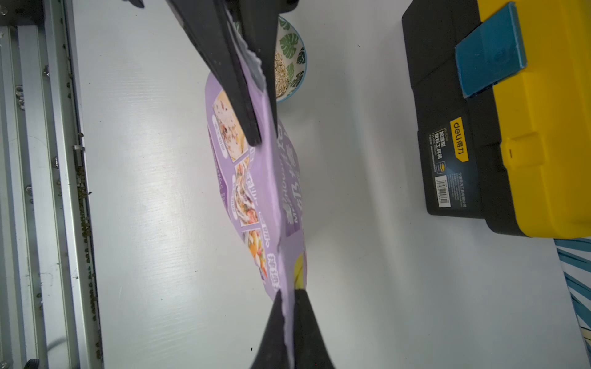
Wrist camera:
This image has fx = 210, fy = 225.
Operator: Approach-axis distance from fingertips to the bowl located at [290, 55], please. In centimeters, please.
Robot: 26.4
